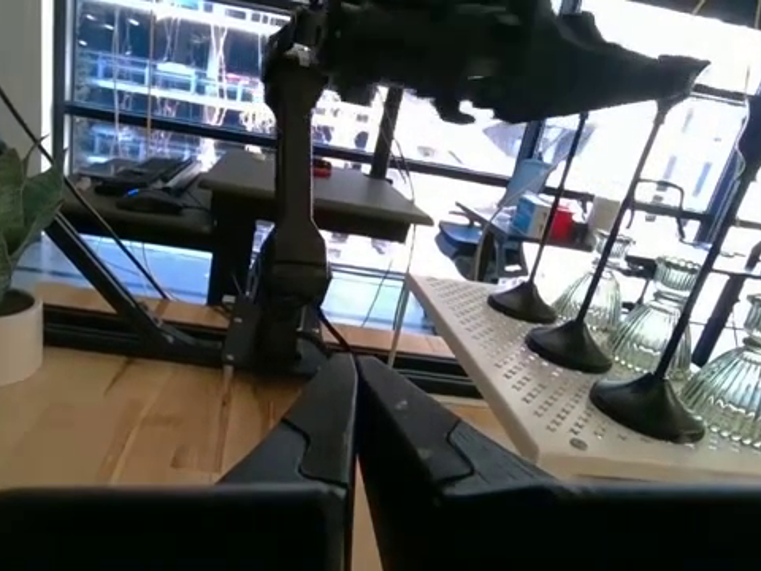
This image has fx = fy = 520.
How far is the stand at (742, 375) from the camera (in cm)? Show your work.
Actual span: about 9.8 cm
Endpoints: (734, 442), (752, 297)
Apparent span = sqrt((752 - 734)^2 + (442 - 297)^2) = 146 px
Distance from the camera = focal length * actual span / apparent span = 520 * 9.8 / 146 = 34.9 cm
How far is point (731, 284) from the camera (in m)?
2.51
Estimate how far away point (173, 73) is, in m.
3.26
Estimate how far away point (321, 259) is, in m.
0.58
